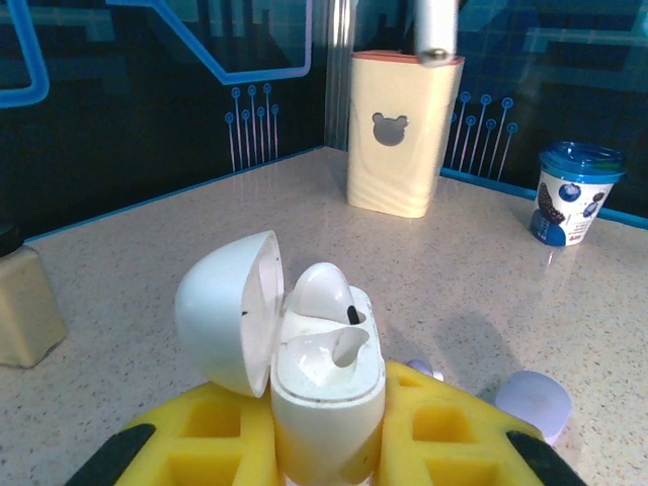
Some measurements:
Operator: Please report the distance between the lens and the beige holder @ (x=402, y=132). Roughly is fine.
Robot: ~49cm
Operator: From the camera's point of view, which is nearer: pixel (x=419, y=435) or the little cup @ (x=571, y=197)?
Robot: Pixel (x=419, y=435)
Operator: Estimate the camera's range to the charging case @ (x=326, y=405). Roughly is fine.
Robot: ~6cm
Operator: the depth at the tabletop @ (x=486, y=273)? Roughly is fine.
Robot: ~43cm
Operator: For pixel (x=492, y=398) and pixel (x=362, y=346), whose distance to the camera is larger?
Robot: Pixel (x=492, y=398)
Operator: Which object, pixel (x=78, y=196) or pixel (x=483, y=371), has more distance to the camera?
Robot: Pixel (x=78, y=196)
Operator: What's the distance from my viewpoint to pixel (x=245, y=228)? Roughly is fine.
Robot: ~50cm
